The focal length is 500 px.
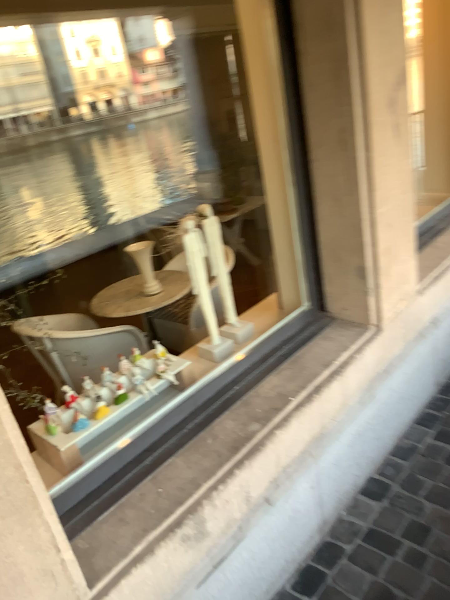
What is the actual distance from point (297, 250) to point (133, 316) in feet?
4.54

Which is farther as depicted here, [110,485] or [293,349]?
[293,349]

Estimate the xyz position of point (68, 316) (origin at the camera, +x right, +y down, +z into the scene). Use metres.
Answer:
(-0.93, 0.11, 2.93)

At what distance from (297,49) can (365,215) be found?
1.81ft

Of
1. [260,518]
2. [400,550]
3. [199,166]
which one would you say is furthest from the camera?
[199,166]

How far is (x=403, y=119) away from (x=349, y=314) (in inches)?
26.7

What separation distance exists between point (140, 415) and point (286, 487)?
20.2 inches

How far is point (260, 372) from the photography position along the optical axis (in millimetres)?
1604

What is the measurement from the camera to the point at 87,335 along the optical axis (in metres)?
2.63

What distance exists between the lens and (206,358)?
186cm

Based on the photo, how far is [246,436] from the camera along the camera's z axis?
136cm

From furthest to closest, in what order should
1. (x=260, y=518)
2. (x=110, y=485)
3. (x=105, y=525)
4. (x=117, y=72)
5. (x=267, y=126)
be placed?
(x=117, y=72)
(x=267, y=126)
(x=260, y=518)
(x=110, y=485)
(x=105, y=525)

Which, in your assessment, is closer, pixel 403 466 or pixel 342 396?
pixel 342 396

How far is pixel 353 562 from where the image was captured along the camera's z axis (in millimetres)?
1498

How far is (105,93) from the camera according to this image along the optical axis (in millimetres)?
4094

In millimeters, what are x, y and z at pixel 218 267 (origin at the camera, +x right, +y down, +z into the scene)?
(-29, -116, 1847)

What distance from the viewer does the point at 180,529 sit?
1.15 metres

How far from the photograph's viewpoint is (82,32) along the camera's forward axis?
3877 mm

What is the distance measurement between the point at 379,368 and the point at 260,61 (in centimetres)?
114

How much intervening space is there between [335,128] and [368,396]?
2.94 ft

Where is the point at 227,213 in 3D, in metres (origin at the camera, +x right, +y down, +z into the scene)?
(0.01, -0.76, 4.44)

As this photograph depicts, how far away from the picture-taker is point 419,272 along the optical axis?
2152 millimetres

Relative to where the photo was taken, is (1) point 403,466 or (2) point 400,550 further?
(1) point 403,466
